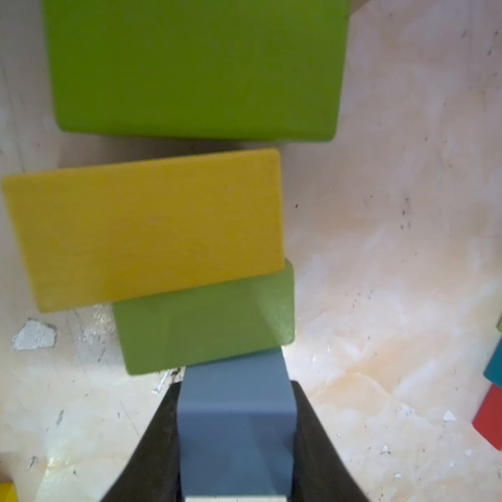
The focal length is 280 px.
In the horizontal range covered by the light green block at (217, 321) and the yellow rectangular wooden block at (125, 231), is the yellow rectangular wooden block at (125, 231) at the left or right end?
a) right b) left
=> b
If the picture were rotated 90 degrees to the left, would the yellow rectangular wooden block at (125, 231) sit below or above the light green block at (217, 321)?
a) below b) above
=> a
